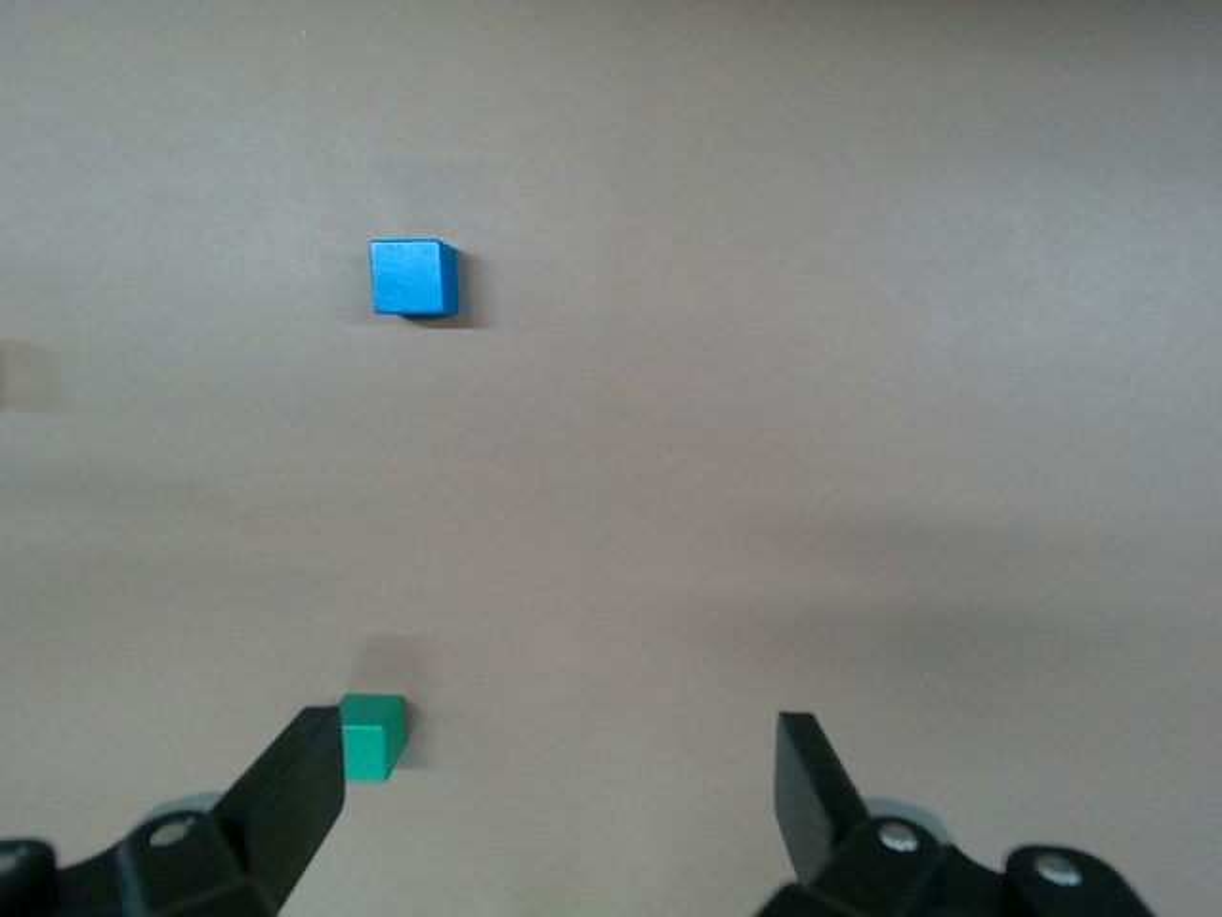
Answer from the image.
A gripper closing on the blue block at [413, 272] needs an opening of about 5.7 centimetres.
